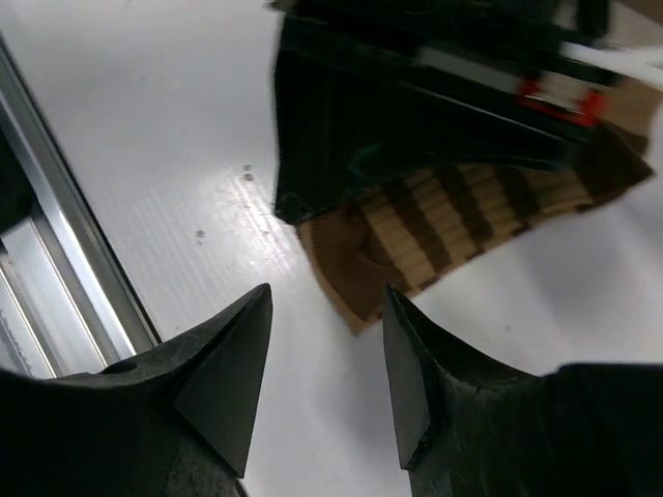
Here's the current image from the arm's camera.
Q: which one closer to camera, pixel column 512, row 66 or pixel column 12, row 242?
A: Pixel column 512, row 66 is nearer.
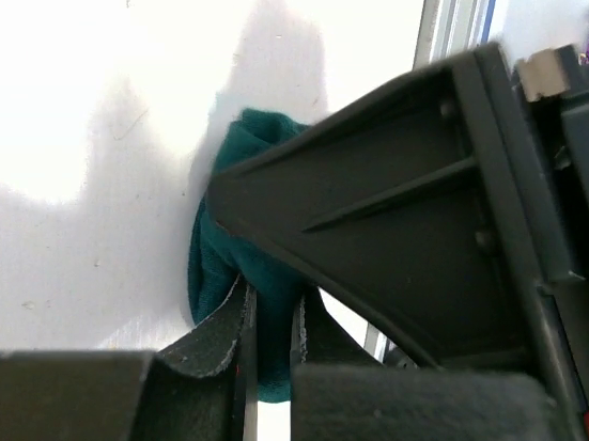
Q: which one closer to camera, pixel column 90, row 328 or pixel column 373, row 11?
A: Pixel column 90, row 328 is nearer.
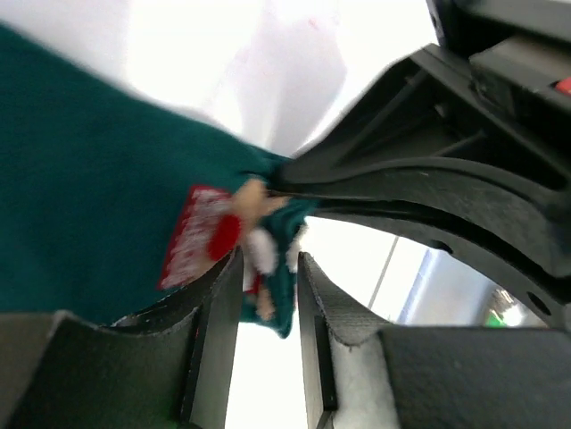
Q: which one closer to camera, pixel column 38, row 172 or pixel column 255, row 370?
A: Pixel column 38, row 172 is nearer.
